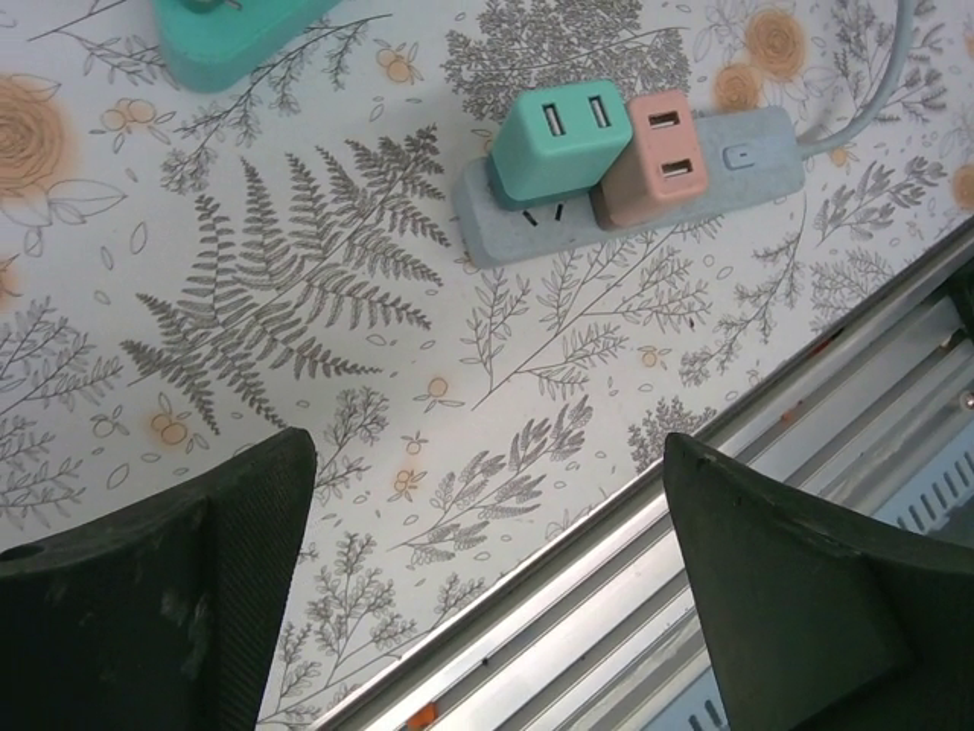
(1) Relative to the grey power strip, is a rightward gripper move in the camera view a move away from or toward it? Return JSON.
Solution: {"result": "toward"}
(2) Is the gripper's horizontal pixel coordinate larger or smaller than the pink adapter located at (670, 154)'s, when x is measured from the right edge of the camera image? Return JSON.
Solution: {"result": "larger"}
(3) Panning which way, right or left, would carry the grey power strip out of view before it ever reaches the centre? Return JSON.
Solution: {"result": "left"}
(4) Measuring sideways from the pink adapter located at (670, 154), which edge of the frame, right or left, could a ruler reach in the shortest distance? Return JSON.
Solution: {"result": "right"}
